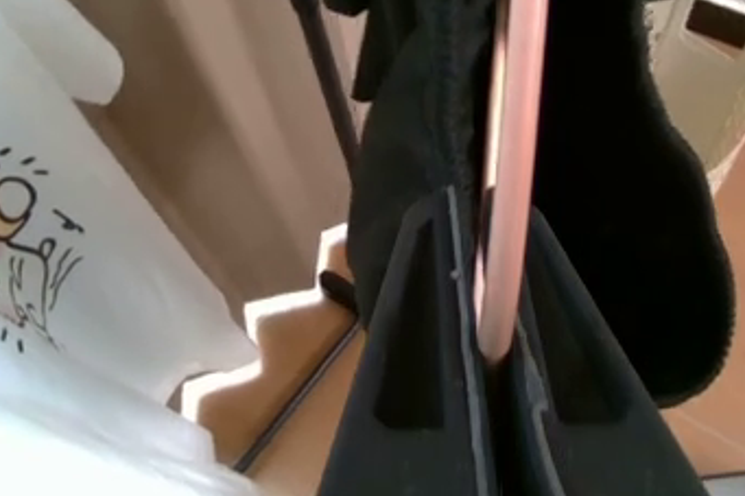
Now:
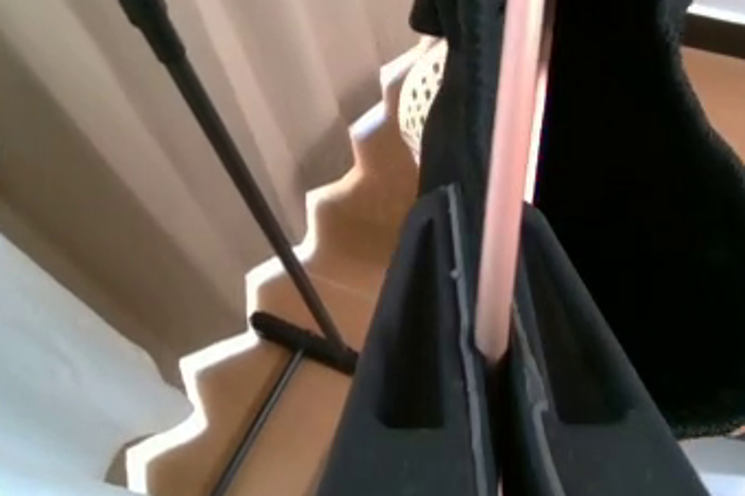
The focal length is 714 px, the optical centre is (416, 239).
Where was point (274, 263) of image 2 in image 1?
[345, 227]
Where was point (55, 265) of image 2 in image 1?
[152, 193]
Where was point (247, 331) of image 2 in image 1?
[315, 287]
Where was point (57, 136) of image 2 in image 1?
[176, 68]
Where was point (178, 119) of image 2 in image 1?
[289, 69]
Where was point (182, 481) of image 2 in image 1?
[231, 422]
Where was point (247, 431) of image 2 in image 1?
[300, 385]
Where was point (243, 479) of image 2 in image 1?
[289, 431]
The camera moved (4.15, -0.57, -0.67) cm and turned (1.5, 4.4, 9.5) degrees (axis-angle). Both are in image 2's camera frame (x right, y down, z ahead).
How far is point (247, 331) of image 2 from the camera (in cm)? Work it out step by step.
In image 1: (315, 287)
Lens distortion: small
With the camera's turn undone = (315, 287) rotated by (-1.5, -4.4, -9.5) degrees = (269, 327)
Parallax in x = 269 - 247 = 22 px
Pixels from centre = 269 - 416 = -147 px
Depth = (focal length * move right - pixels from centre * move ahead) / parallax = (714 * 4.15 - (-147) * (-0.67)) / 22 = (2963.1 - 98.49) / 22 = 2864.61 / 22 = 130.2 cm
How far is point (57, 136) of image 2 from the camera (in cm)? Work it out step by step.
In image 1: (176, 68)
Lens distortion: small
With the camera's turn undone = (176, 68) rotated by (-1.5, -4.4, -9.5) degrees = (91, 130)
Parallax in x = 91 - 57 = 34 px
Pixels from centre = 91 - 416 = -325 px
Depth = (focal length * move right - pixels from centre * move ahead) / parallax = (714 * 4.15 - (-325) * (-0.67)) / 34 = (2963.1 - 217.75) / 34 = 2745.35 / 34 = 80.7 cm
